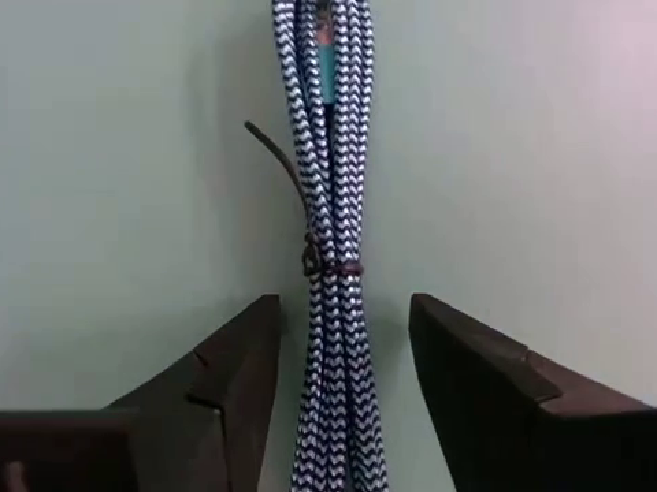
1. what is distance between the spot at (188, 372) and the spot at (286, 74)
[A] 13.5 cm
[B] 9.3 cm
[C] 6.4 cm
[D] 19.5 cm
C
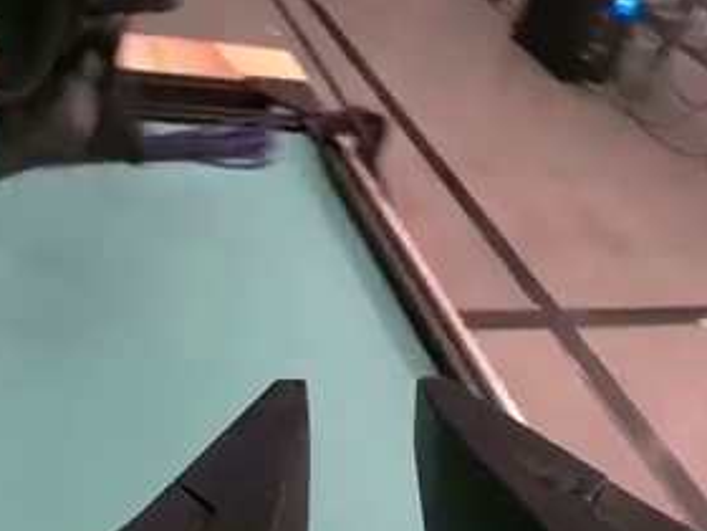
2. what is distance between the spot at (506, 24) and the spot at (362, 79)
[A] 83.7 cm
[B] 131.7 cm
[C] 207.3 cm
B
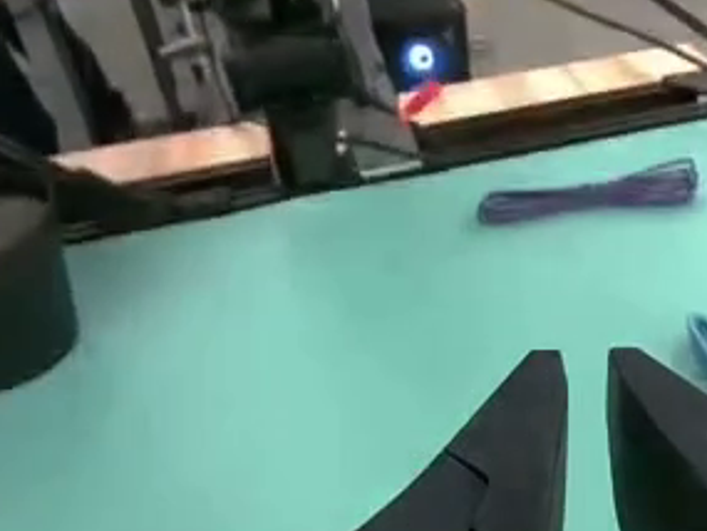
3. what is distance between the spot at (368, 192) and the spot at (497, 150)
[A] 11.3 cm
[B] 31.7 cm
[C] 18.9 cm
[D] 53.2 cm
A
